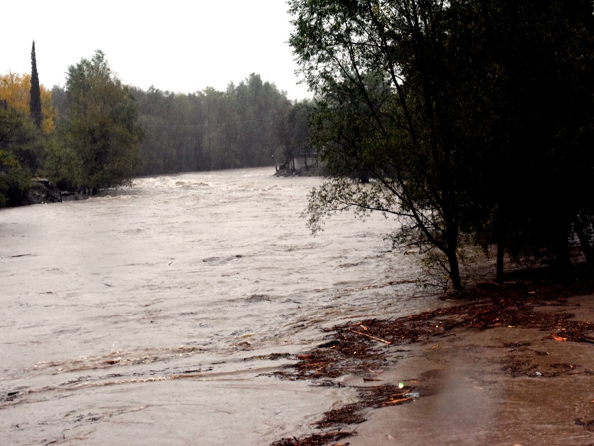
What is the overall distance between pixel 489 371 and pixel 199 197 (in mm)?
44851

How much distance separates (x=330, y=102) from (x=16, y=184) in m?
38.8

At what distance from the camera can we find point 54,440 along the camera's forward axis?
22.1 feet

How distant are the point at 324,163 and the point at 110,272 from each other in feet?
146

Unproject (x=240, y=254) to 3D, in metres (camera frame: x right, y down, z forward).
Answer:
(-1.95, 1.09, 22.01)

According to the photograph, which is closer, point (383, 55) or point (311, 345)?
point (311, 345)

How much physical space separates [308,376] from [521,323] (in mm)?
3649

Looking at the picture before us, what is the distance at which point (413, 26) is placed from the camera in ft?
42.3

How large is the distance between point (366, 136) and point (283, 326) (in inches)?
176

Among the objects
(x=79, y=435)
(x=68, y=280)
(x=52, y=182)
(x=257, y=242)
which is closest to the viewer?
(x=79, y=435)

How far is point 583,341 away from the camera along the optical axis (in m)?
8.30

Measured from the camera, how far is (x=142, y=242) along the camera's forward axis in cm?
2689

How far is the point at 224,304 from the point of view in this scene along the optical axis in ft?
47.4

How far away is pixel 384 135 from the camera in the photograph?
13.4 meters

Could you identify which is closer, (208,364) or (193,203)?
(208,364)

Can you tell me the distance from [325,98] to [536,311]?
249 inches

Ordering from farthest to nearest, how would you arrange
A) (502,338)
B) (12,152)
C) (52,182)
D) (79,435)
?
(52,182) > (12,152) > (502,338) > (79,435)

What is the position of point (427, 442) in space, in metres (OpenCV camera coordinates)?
(1.15, 1.94, 5.65)

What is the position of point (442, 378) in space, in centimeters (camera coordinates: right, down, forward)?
(171, 183, 754)

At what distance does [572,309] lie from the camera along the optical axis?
10.4m

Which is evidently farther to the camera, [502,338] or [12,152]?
[12,152]

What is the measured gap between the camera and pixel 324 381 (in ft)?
26.3

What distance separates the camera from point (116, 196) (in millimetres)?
56301
